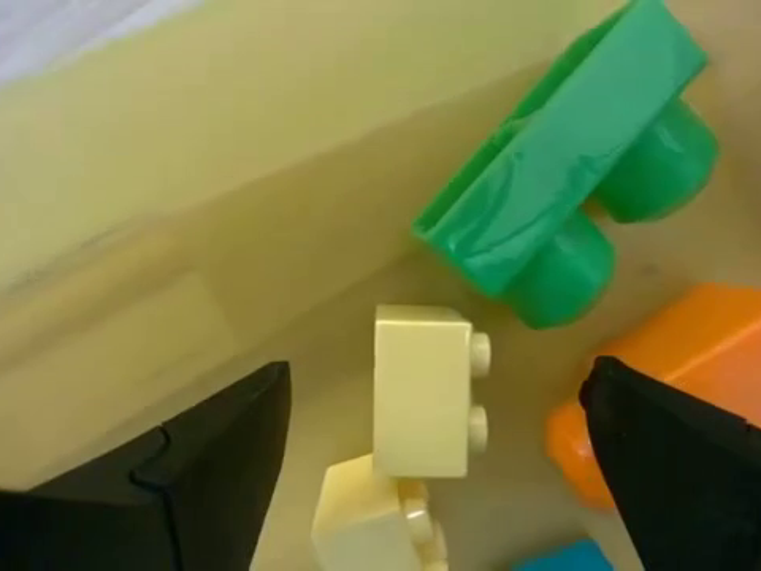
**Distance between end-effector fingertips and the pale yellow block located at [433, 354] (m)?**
approx. 0.010 m

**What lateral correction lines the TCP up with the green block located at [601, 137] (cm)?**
3.0 cm to the right

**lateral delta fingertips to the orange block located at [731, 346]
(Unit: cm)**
5.9 cm to the right

